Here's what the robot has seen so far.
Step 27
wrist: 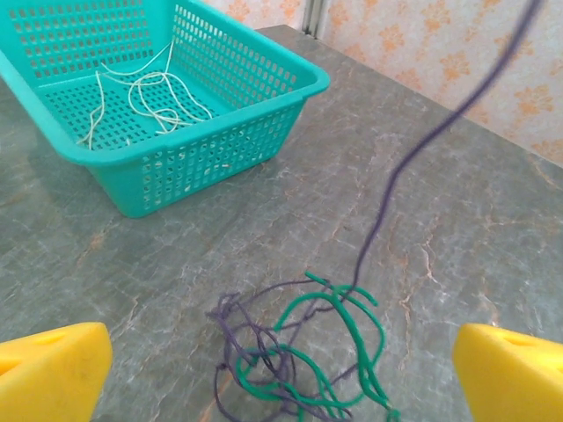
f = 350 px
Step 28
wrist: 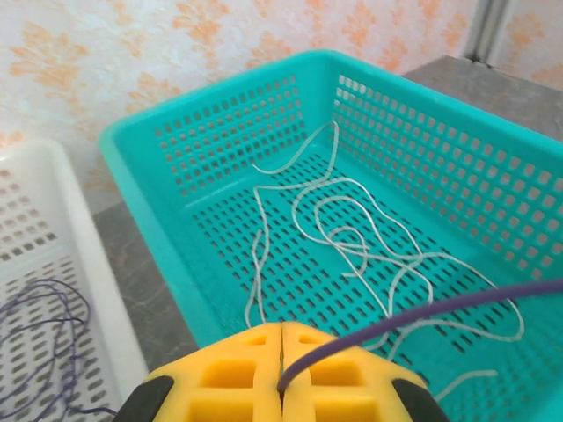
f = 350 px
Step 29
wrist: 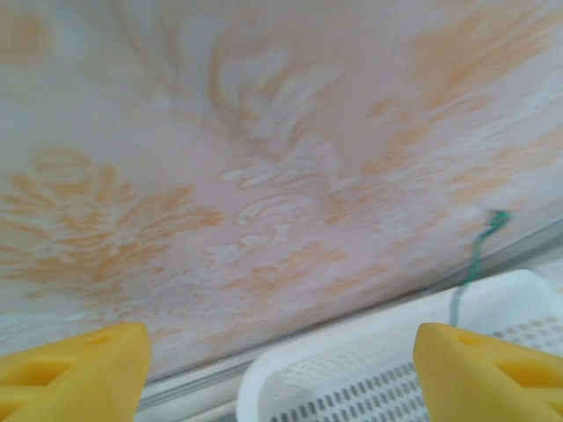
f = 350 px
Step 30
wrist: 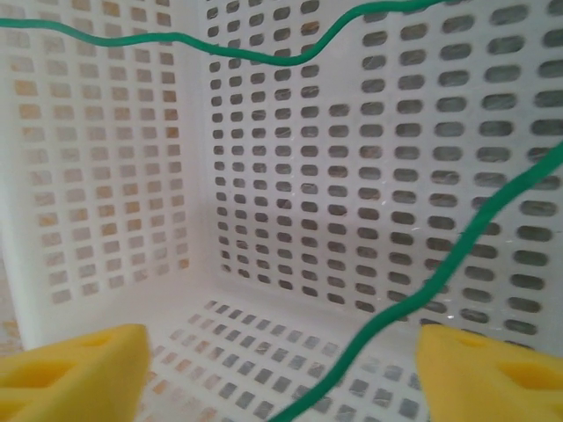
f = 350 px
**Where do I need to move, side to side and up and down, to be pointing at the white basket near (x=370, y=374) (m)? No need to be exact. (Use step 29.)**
0.09 m right and 0.23 m down

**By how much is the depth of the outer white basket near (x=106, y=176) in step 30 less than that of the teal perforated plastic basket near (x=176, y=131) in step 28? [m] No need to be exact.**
0.15 m

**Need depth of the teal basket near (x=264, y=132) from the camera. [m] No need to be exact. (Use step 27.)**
Approximately 0.35 m

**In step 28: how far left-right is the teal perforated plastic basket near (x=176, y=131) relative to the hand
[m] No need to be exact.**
0.10 m left

